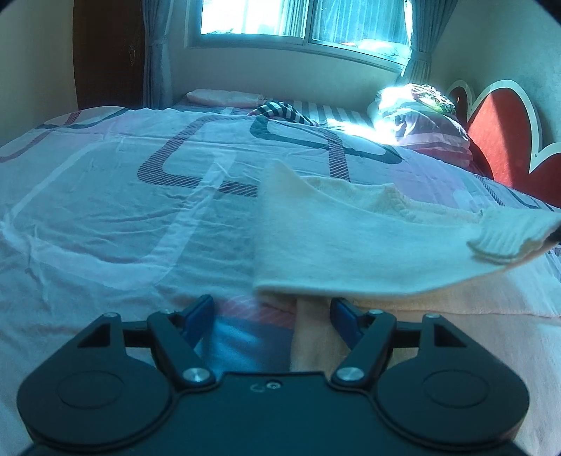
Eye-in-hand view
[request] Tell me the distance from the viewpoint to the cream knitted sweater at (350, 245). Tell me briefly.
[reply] The depth is 20 cm.
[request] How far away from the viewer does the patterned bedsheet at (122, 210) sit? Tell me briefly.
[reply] Looks like 22 cm.
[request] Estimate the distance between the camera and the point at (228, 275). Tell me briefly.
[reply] Estimated at 18 cm.
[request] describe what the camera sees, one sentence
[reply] A cream piece of clothing lies on a bed with a blue patterned sheet, with black gripper fingers at the bottom, and pillows and a curtained window in the background.
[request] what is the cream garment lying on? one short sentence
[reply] The cream garment is lying on the bed with the blue patterned sheet.
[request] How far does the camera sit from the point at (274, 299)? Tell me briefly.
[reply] 16 cm from the camera.
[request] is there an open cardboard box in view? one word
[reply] No
